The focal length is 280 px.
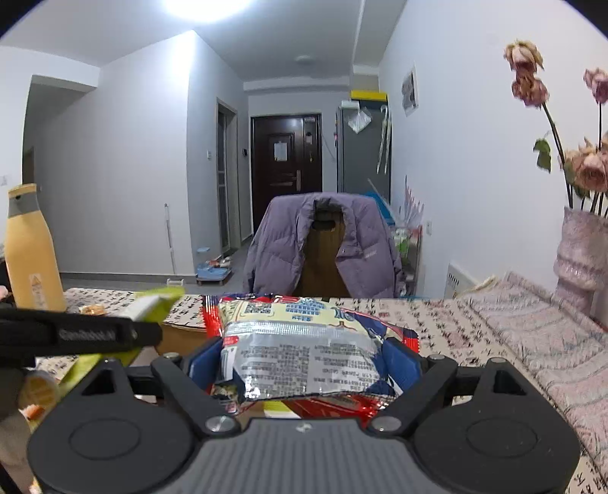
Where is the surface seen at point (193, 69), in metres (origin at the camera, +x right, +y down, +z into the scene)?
(-1.130, -2.076, 2.143)

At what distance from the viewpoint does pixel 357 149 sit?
266.8 centimetres

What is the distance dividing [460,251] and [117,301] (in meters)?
1.387

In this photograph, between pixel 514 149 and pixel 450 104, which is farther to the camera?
pixel 450 104

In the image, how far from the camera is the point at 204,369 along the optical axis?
0.101 meters

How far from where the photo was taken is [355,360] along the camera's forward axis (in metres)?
0.115

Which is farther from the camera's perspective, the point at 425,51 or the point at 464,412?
the point at 425,51

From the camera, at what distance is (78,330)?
3.92 inches

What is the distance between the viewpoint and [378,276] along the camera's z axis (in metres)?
1.059

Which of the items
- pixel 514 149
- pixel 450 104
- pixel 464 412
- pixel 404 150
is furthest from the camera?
pixel 404 150

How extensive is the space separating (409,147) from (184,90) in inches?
84.31

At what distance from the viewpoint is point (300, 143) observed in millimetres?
4238

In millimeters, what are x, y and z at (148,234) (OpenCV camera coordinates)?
(-1607, -413, 2583)

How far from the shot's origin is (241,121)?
12.575ft

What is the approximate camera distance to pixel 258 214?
4.607 meters

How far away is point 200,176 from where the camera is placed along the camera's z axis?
271.0 centimetres

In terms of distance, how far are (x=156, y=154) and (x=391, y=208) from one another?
7.876 ft

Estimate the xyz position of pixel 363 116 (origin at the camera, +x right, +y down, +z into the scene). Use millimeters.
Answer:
(605, -1627, 2536)

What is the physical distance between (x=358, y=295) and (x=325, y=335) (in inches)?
38.09

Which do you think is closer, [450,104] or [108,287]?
[450,104]

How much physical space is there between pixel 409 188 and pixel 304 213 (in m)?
1.386

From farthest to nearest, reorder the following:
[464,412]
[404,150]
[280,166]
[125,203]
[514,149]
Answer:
[280,166] > [125,203] > [404,150] > [514,149] > [464,412]

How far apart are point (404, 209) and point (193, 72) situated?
8.152ft
